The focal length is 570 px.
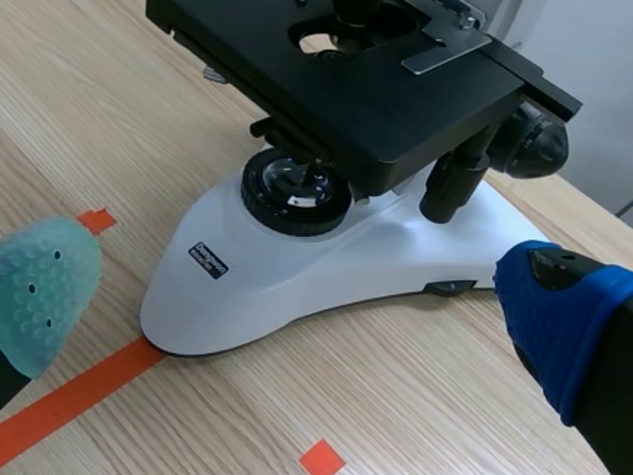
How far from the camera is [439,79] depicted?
25.3cm

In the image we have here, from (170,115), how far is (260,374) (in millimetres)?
246

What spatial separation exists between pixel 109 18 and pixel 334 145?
1.414 ft

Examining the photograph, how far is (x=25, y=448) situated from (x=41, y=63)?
1.087 ft

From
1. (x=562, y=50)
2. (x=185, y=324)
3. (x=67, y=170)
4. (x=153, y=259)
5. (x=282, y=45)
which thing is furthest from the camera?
(x=562, y=50)

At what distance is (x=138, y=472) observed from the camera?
0.291m

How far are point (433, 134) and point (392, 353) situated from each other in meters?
0.194

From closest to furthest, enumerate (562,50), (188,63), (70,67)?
(70,67) → (188,63) → (562,50)

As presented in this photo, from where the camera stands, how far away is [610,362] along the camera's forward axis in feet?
0.289

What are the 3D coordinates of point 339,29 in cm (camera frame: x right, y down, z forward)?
(1.1, -9.7, 26.6)

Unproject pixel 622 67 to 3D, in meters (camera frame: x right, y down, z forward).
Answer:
(0.722, -0.402, 1.310)

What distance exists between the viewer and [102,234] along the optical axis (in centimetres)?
38.4

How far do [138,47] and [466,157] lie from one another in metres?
0.360

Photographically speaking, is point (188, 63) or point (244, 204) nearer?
point (244, 204)

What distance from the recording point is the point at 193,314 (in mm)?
314

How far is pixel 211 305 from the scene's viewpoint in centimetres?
31.2

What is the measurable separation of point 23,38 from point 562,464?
0.540m

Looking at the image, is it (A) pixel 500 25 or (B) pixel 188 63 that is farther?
(B) pixel 188 63

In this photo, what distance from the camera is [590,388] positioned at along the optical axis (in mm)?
94

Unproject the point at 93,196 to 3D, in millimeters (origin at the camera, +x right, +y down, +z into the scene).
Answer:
(-156, -28, 404)

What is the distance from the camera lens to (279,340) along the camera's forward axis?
0.365 metres

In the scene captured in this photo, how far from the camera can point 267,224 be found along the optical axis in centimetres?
32.3

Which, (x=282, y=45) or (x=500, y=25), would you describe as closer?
(x=282, y=45)
